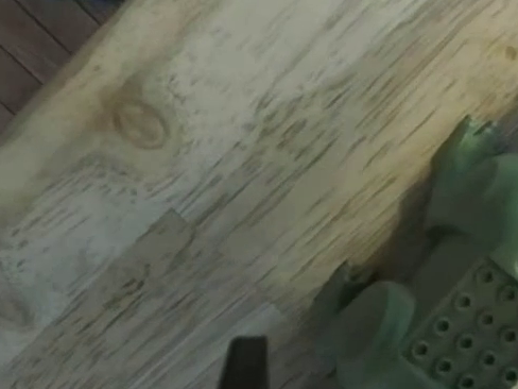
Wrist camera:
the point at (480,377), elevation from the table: 5.0 centimeters
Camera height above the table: 21.8 centimeters
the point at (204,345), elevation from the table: 0.0 centimeters
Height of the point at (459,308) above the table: 5.2 centimeters
